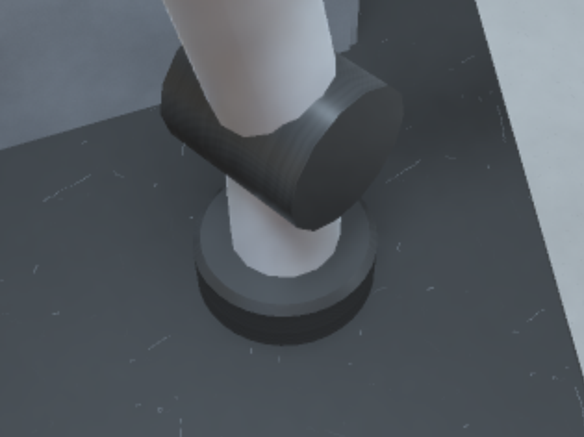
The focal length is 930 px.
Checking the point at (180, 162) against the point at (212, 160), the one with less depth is the point at (212, 160).
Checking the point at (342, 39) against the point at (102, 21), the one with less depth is the point at (102, 21).
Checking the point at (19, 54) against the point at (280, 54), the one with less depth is the point at (280, 54).
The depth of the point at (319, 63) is 335 mm.
